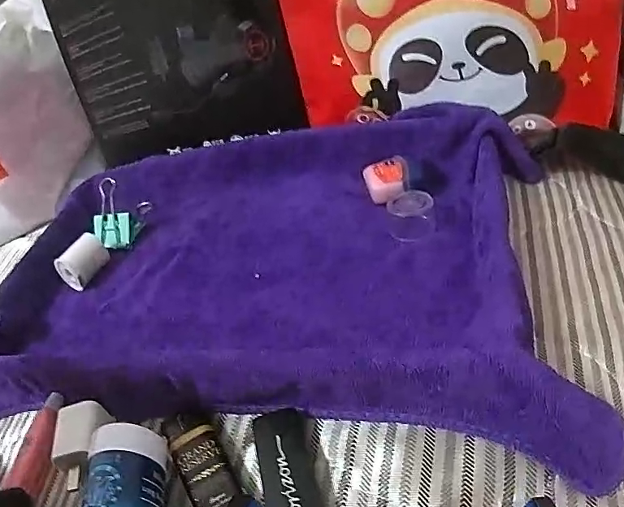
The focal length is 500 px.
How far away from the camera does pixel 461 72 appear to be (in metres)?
0.318

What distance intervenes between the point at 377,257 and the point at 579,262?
0.365 feet

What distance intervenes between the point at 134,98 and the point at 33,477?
0.317 m

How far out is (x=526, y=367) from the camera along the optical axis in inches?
6.17

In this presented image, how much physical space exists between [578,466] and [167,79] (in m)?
0.399

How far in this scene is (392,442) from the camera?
0.609 feet

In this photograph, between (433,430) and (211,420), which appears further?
(211,420)

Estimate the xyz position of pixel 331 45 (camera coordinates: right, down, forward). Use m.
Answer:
(0.008, -0.149, 0.334)

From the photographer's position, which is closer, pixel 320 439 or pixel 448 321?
pixel 320 439

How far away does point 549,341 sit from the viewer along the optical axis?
0.206 m

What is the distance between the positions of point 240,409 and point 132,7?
332mm

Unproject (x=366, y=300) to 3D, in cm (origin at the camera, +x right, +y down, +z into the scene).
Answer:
(2.7, 2.3, 24.9)

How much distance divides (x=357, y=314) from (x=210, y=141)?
0.828 feet

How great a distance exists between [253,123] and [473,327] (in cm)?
27.5

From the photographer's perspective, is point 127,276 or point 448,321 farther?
point 127,276

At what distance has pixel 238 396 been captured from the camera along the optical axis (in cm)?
20.4

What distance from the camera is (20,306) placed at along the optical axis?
1.031 feet

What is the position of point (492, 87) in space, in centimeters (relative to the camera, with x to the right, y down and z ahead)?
(11.8, -12.1, 31.9)

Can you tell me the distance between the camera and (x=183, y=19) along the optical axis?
35.9cm

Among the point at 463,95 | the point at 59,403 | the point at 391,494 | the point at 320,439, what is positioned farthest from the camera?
the point at 463,95

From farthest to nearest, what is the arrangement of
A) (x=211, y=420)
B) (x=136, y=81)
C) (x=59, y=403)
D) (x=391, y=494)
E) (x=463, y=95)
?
(x=136, y=81) > (x=463, y=95) > (x=59, y=403) > (x=211, y=420) > (x=391, y=494)

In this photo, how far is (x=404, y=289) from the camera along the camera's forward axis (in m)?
0.248

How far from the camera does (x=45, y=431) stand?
0.748ft
